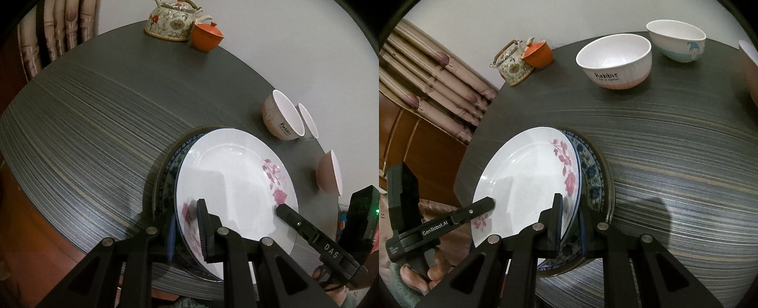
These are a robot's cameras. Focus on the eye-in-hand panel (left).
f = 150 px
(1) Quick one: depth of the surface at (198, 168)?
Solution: 13.6 cm
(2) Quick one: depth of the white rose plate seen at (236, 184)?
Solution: 15.3 cm
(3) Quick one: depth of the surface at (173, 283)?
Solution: 12.4 cm
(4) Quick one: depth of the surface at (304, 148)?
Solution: 34.5 cm
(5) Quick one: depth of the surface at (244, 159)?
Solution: 16.8 cm
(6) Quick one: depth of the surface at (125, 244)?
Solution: 6.6 cm
